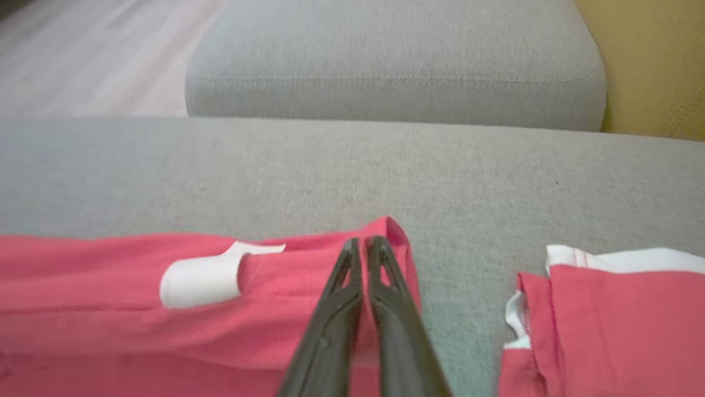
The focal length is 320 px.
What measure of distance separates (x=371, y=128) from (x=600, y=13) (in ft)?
1.308

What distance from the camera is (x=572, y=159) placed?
0.226 meters

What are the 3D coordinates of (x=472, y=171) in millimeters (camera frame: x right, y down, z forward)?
(83, -19, 219)

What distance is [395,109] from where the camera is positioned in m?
0.378

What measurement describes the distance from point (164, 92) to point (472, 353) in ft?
3.812

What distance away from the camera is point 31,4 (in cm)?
171.3

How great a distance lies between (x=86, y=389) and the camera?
0.137 meters

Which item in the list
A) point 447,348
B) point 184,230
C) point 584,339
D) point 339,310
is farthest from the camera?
point 184,230

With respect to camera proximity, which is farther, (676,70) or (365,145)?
(676,70)

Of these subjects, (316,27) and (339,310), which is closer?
(339,310)

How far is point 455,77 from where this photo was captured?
35.9 centimetres

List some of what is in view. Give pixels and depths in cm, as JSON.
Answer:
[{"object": "separate grey cushion", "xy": [394, 50], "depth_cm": 37.5}]

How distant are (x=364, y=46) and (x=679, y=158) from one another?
0.318m

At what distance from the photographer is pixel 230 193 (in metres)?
0.218

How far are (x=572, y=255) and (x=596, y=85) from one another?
0.311 metres

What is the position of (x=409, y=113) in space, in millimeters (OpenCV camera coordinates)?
(67, -99, 378)

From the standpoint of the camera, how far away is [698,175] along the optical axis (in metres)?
0.211

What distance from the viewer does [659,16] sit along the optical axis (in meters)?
0.315
